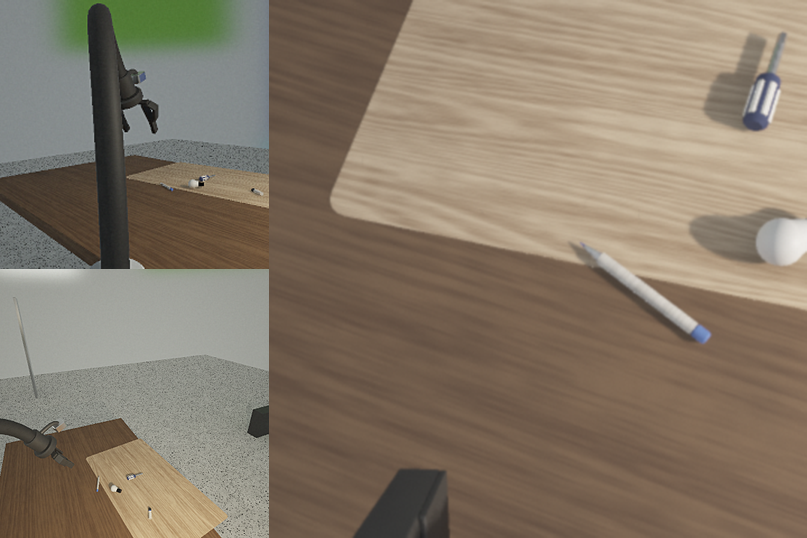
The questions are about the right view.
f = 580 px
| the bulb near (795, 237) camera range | 312 mm |
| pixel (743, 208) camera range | 349 mm |
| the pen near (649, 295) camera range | 328 mm |
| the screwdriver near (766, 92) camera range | 358 mm |
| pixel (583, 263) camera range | 346 mm |
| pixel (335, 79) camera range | 411 mm |
